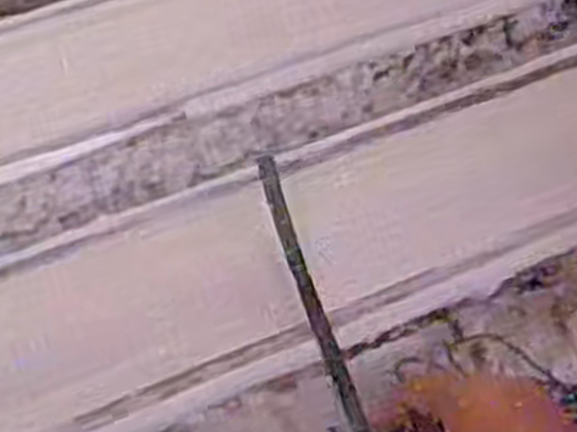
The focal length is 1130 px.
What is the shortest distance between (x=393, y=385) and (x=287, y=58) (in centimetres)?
22.3

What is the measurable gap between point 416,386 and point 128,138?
0.216 m

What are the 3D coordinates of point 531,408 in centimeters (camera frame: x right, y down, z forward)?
(11.7, 9.2, 53.6)

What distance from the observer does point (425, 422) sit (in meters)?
0.536

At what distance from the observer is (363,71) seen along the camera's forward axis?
0.690 meters

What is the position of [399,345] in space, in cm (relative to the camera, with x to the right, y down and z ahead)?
(5.6, 6.5, 57.0)

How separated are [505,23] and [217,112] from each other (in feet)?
0.672

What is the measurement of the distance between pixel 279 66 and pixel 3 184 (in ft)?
0.558

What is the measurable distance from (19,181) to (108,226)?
8.6cm

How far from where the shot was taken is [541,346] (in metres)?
0.562

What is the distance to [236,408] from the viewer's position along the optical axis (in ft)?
1.806

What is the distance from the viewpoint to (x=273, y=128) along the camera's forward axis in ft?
2.244

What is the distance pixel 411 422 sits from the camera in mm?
535

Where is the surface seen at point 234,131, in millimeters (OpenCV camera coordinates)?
(-31, -50, 670)

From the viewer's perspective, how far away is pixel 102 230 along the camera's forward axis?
0.586m

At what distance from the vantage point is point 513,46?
28.66 inches

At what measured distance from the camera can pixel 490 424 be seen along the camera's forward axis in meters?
0.532
